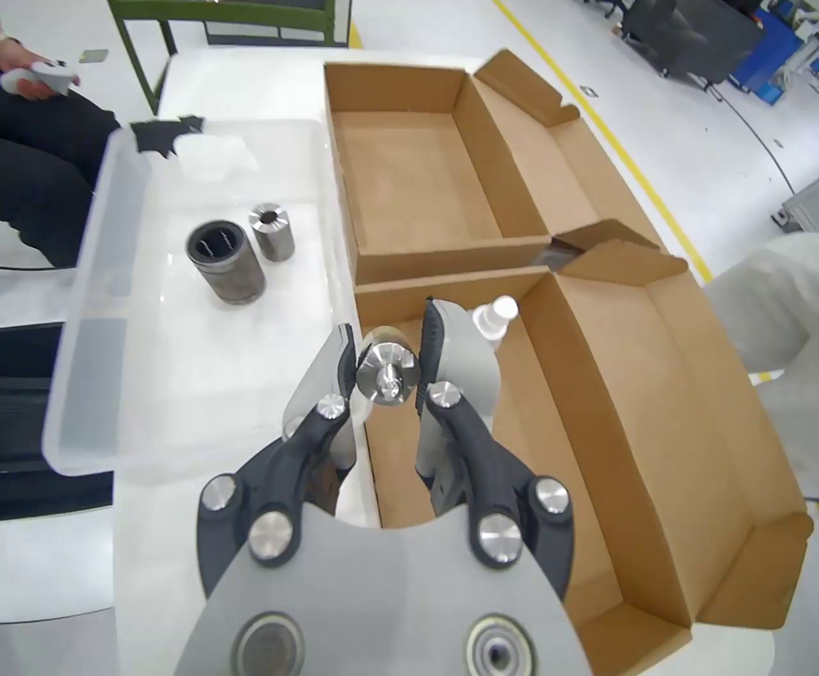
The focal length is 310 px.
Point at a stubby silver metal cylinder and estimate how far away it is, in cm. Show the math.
Location: (231, 259)
Endpoints: (201, 225), (255, 298)
Size in the image = √((255 − 201)² + (298 − 225)²) = 91 px
Real size ≈ 8.1 cm
Depth = focal length × real size ÷ size in the image = 310 × 8.1 ÷ 91 = 27.6 cm
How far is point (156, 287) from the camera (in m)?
0.31
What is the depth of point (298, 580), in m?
0.05
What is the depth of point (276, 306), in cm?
32.4
